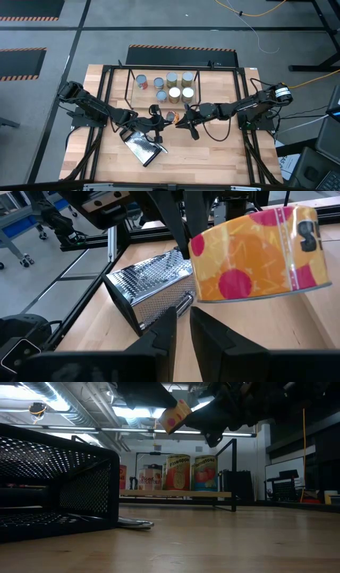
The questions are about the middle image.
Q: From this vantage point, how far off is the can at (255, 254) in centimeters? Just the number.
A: 6.7
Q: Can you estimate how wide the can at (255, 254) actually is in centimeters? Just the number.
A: 3.3
